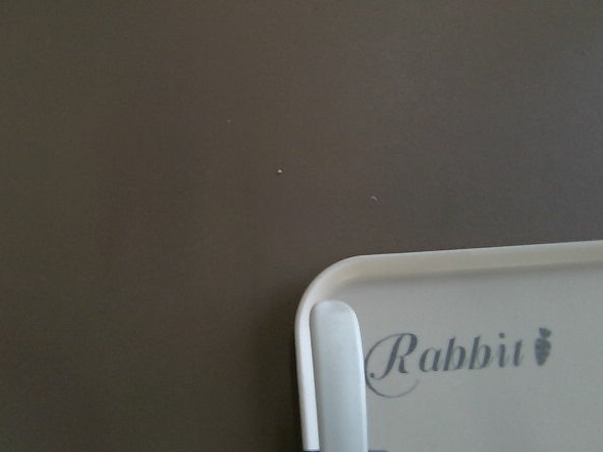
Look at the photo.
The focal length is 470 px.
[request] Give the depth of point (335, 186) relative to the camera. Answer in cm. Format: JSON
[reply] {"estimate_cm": 25.0}
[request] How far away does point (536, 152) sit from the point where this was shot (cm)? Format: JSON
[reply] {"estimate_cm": 25.1}
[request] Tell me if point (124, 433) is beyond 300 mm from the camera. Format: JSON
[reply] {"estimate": false}
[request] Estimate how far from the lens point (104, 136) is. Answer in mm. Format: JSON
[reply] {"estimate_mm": 267}
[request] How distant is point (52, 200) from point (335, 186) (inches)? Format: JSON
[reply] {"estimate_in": 6.0}
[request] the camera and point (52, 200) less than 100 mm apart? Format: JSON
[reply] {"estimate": false}
